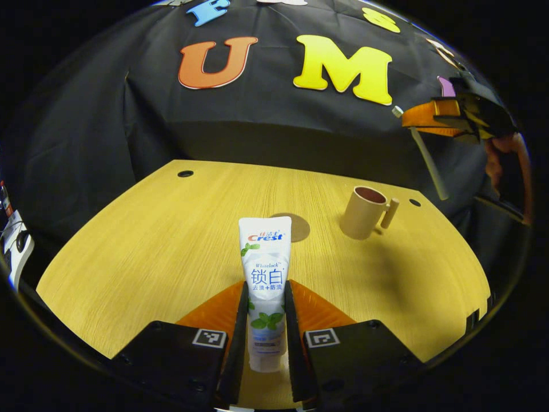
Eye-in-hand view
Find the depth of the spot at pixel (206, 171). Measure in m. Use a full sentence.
The spot at pixel (206, 171) sits 0.554 m from the camera.
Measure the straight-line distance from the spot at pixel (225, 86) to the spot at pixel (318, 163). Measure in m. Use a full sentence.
The distance from the spot at pixel (225, 86) to the spot at pixel (318, 163) is 0.449 m.
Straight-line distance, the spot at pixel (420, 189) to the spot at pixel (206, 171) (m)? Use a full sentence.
Between the spot at pixel (420, 189) and the spot at pixel (206, 171), the distance is 0.860 m.
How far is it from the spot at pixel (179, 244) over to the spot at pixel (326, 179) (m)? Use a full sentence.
The straight-line distance between the spot at pixel (179, 244) and the spot at pixel (326, 179) is 0.490 m.
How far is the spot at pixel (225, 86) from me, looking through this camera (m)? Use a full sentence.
The range from the camera to the spot at pixel (225, 86) is 0.475 m.
